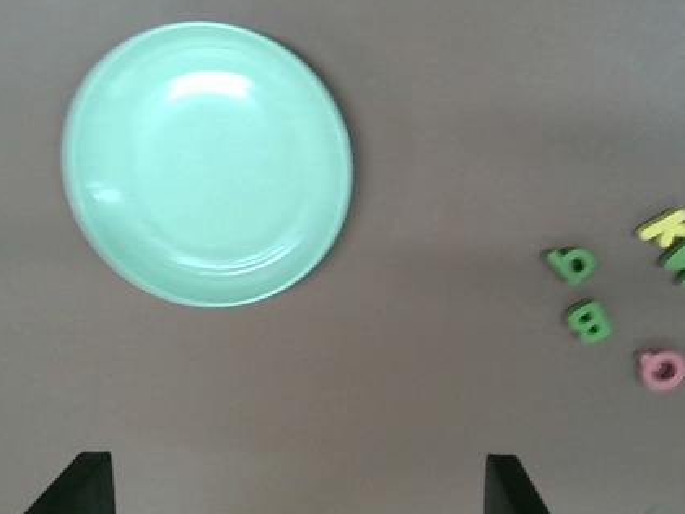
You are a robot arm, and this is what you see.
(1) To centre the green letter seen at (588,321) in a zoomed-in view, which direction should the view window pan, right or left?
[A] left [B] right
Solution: [B]
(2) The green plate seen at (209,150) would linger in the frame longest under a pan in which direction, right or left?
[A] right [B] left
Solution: [B]
